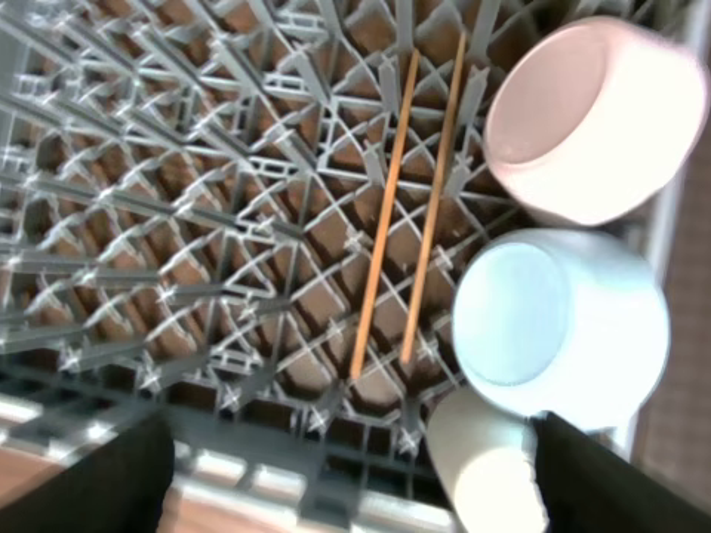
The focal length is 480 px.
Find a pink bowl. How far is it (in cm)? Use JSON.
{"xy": [596, 120], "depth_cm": 23.4}
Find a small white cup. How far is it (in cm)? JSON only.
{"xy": [559, 305], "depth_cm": 24.0}
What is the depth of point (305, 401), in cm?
36.0
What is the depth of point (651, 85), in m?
0.230
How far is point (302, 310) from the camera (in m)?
0.369
